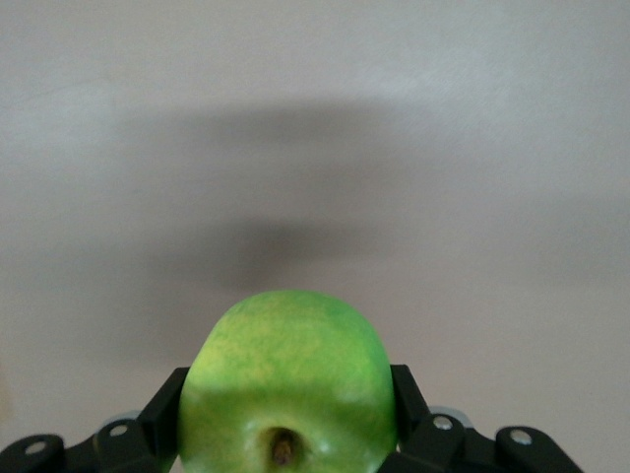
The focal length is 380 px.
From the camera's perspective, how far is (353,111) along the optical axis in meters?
0.32

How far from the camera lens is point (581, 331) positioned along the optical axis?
0.35 metres

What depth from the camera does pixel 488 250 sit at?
34.1 cm

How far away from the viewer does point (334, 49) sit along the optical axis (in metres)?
0.30

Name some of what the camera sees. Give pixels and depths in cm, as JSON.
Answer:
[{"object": "apple", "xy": [287, 385], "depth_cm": 11.3}]

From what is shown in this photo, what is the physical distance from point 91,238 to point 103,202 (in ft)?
0.14

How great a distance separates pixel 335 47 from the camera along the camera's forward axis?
304 millimetres

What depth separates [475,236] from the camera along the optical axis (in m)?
0.34

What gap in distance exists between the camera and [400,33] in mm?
296

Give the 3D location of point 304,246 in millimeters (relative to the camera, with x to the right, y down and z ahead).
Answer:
(-12, 8, 362)

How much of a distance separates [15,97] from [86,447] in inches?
14.70

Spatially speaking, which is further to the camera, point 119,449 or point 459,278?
point 459,278

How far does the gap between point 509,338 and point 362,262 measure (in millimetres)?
161

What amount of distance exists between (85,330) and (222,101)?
301mm

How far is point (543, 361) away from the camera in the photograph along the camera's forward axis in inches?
14.50

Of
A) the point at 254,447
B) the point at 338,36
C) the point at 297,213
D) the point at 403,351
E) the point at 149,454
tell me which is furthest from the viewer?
the point at 403,351

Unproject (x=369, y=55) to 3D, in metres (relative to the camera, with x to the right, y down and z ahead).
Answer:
(0.042, -0.146, 0.303)

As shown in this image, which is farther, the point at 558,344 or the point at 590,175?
the point at 558,344
